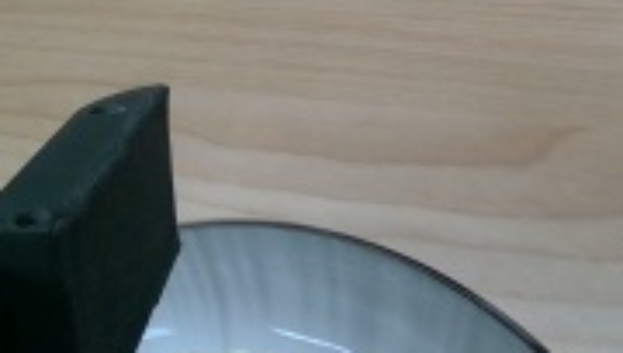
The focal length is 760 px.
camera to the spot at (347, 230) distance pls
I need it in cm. 19.6
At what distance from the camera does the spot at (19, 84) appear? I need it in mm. 266
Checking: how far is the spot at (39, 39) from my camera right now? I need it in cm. 27.6
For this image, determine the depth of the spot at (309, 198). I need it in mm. 204
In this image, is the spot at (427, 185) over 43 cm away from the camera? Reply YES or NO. NO.
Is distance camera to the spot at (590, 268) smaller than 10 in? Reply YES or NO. YES.
